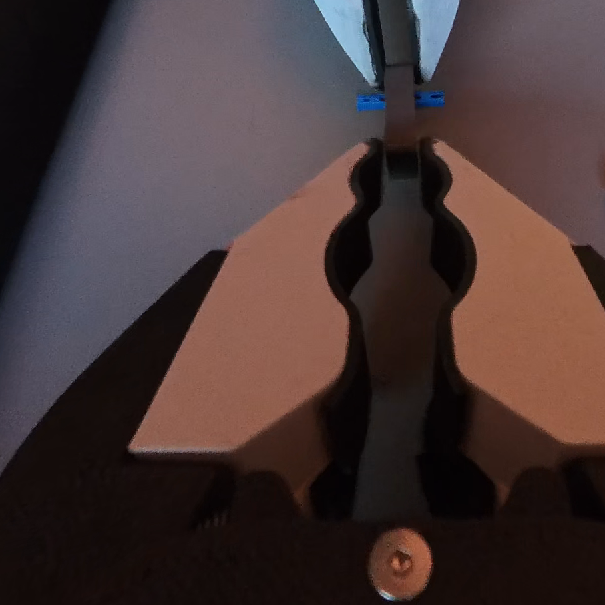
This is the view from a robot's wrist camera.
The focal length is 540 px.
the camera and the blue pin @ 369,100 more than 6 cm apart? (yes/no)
yes
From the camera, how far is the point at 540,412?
6.7 cm
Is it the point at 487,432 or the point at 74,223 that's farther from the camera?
the point at 74,223
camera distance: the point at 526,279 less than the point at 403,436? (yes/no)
yes
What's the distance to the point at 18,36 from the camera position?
15.5 cm
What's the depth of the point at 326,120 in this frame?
15.6 cm
